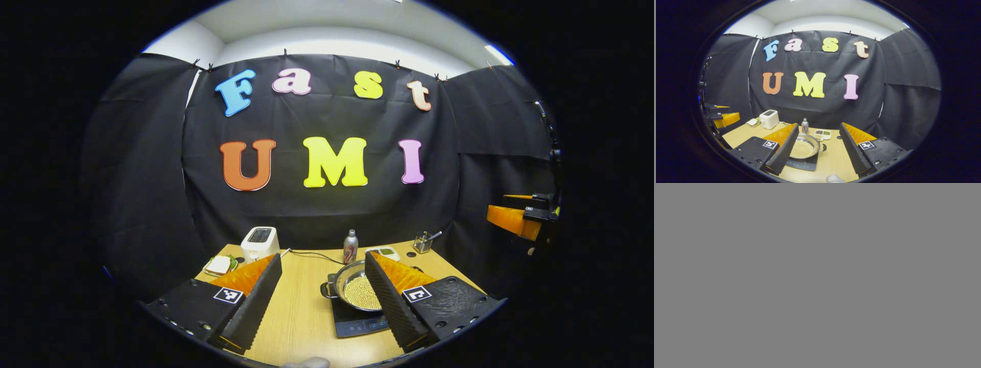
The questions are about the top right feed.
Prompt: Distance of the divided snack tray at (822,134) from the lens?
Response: Estimated at 686 mm.

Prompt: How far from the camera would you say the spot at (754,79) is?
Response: Depth: 952 mm.

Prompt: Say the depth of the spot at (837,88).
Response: Somewhere near 874 mm.

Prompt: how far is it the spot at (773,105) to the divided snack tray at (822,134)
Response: My estimate is 714 mm.

